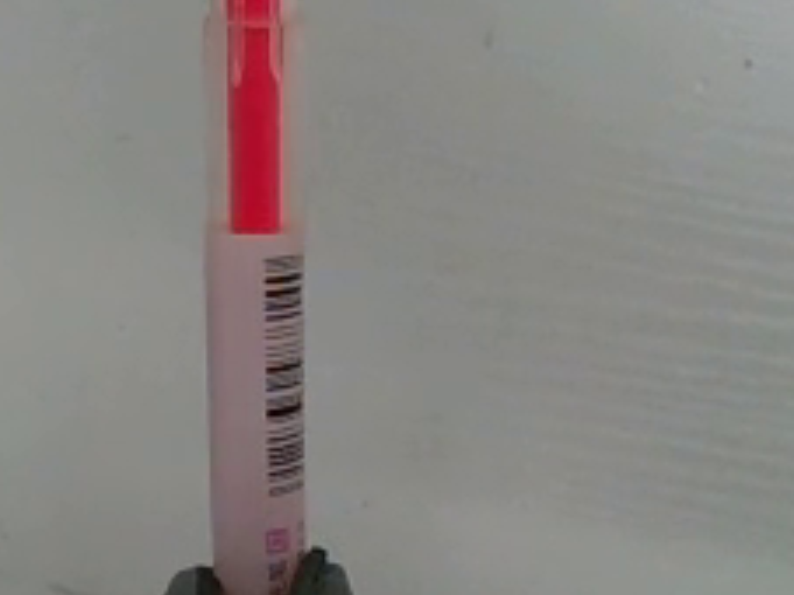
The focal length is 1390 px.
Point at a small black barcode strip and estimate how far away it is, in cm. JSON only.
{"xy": [285, 271], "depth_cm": 13.6}
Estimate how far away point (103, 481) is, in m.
0.315
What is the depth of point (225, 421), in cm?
13.7
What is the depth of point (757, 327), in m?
0.277
